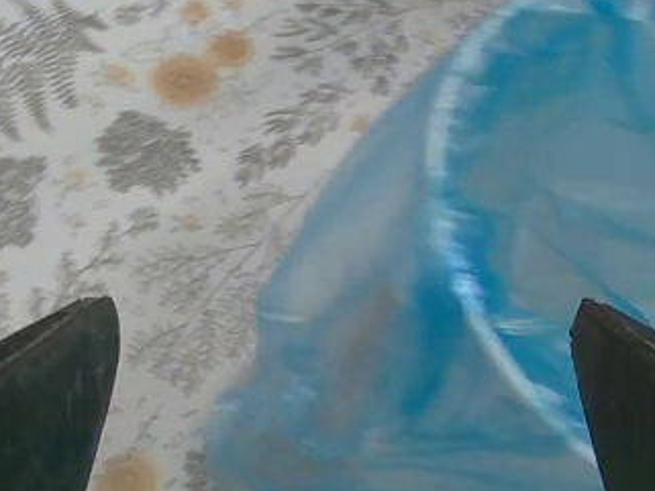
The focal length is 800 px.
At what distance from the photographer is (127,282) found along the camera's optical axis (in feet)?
1.486

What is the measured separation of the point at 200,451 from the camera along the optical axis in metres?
0.423

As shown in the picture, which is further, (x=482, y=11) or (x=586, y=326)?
(x=482, y=11)

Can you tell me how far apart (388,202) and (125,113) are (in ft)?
0.992

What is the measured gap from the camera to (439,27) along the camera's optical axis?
1.883ft

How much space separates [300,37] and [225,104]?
0.078 meters

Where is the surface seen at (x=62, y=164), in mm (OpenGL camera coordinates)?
(-156, 48, -475)

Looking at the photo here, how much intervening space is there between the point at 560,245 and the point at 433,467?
11.1cm

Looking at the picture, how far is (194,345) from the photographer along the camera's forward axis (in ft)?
1.461

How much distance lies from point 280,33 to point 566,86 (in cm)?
30.1

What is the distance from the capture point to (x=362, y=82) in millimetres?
540

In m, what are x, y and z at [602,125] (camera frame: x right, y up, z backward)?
(0.103, 0.045, -0.295)

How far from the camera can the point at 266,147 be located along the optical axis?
1.659 ft

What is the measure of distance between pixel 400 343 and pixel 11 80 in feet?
1.181

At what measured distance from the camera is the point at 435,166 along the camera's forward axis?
22.7cm

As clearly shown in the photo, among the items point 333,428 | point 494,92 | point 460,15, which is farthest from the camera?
point 460,15

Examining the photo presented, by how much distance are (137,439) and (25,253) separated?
4.80 inches

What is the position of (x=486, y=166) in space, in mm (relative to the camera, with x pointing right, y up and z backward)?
(55, 27, -272)

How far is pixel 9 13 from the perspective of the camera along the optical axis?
0.511 meters

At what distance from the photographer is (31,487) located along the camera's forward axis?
4.44 inches

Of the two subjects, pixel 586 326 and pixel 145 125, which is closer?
pixel 586 326

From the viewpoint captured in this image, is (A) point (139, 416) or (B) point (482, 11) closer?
(A) point (139, 416)

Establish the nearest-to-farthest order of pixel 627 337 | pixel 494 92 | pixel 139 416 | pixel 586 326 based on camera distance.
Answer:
pixel 627 337 → pixel 586 326 → pixel 494 92 → pixel 139 416
